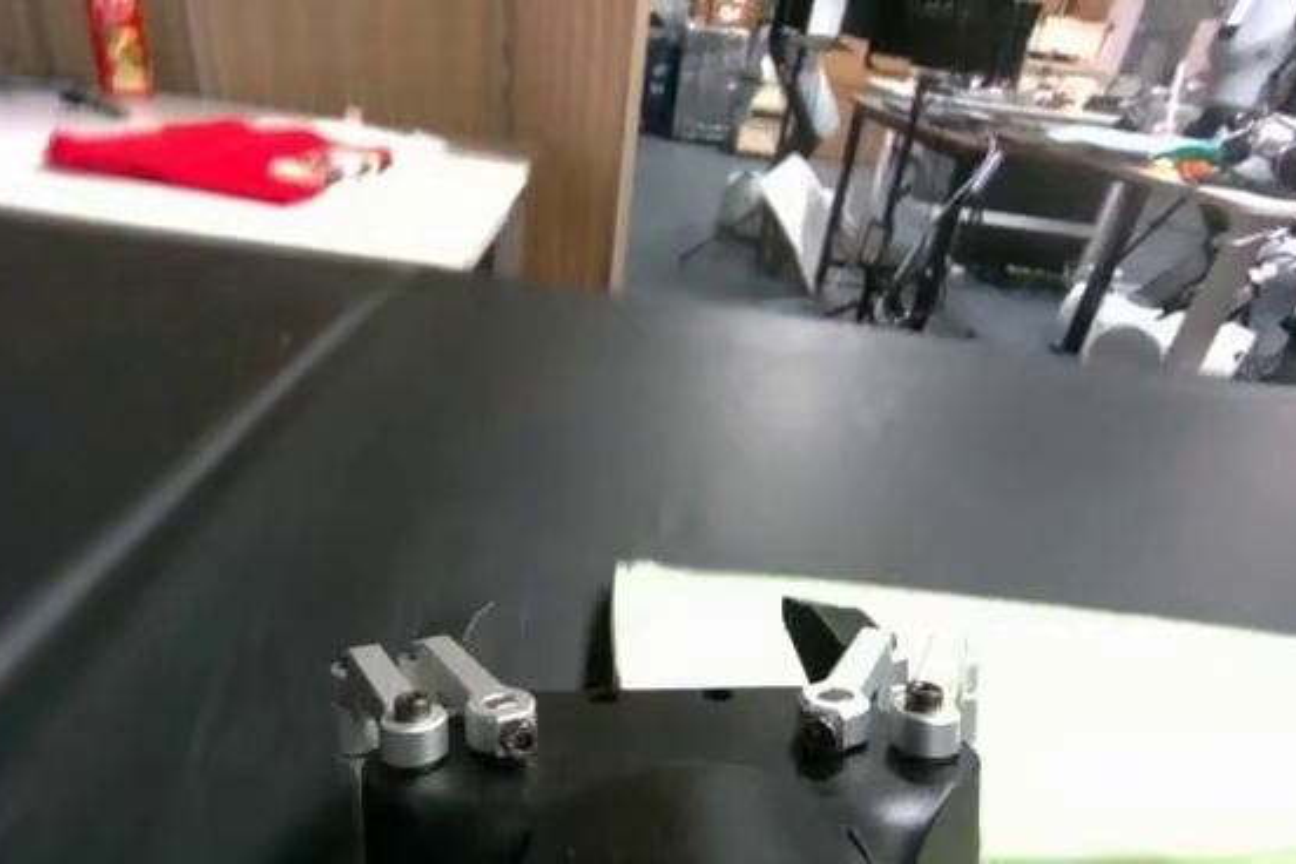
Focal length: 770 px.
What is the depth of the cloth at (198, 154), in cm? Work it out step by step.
Physical span: about 25.9 cm
Endpoints: (52, 136), (336, 171)
Span in the image = sqrt((336 - 52)^2 + (171 - 136)^2) = 286 px
Distance = focal length * physical span / span in the image = 770 * 25.9 / 286 = 69.7 cm
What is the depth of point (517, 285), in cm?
57.3
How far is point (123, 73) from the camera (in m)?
1.038
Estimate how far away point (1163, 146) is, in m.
1.609
